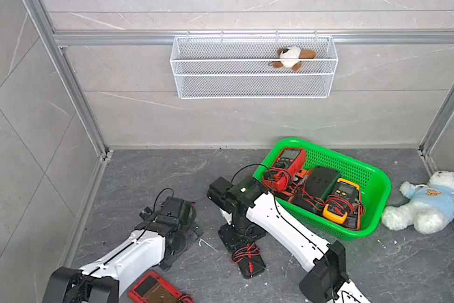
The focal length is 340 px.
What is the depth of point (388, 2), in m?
0.881
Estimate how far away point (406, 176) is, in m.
1.146
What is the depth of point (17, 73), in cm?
81.1
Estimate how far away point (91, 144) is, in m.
1.214
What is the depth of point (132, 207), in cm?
107.2
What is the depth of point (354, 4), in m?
0.882
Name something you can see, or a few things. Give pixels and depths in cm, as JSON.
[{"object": "orange grey Victor multimeter", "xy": [355, 212], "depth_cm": 99.6}, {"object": "black multimeter", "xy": [320, 181], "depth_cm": 103.4}, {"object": "yellow multimeter", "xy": [345, 207], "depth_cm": 95.7}, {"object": "small brown white plush", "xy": [288, 57], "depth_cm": 88.2}]
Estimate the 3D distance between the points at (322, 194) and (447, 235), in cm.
39.1
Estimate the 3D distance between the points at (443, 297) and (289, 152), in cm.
58.0
